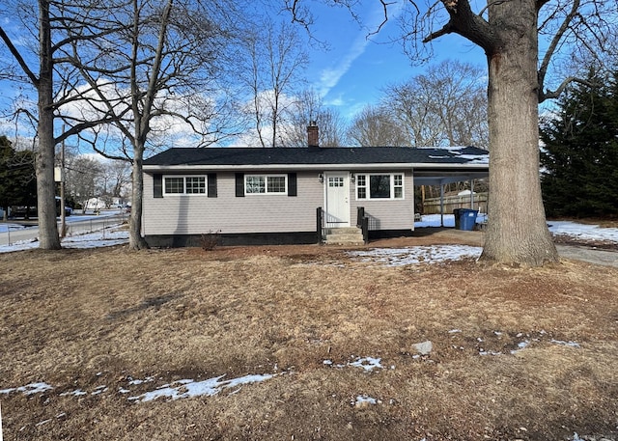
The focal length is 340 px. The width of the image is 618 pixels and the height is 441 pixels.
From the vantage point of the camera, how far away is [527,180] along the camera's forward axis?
5.52m

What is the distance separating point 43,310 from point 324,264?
4.80 meters

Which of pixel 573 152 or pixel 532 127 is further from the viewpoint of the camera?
pixel 573 152

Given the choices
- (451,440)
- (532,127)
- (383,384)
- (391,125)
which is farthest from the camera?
(391,125)

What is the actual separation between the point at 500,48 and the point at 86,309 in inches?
290

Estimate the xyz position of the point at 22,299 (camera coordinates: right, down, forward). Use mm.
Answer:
(-4255, 1177, 5059)

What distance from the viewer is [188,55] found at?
1103 centimetres

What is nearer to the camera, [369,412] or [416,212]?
[369,412]

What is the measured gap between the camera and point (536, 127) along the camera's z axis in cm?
562

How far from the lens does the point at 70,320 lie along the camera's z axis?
411 cm

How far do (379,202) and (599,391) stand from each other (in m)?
10.2

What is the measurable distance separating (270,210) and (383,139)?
23895mm

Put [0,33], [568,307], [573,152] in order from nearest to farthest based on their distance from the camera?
[568,307] < [0,33] < [573,152]

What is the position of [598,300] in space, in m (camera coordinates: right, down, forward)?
(3.64, 1.01, 4.28)

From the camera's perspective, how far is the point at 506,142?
5598 mm

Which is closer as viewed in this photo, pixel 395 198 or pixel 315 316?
pixel 315 316

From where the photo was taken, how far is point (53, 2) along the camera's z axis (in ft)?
30.3

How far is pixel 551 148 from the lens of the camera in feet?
55.1

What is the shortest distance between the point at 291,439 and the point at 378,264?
212 inches

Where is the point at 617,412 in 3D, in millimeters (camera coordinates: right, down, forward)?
(1961, 1222, 2164)

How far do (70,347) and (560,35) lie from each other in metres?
9.69

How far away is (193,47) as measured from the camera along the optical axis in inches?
426

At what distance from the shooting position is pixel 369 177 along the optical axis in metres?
12.3
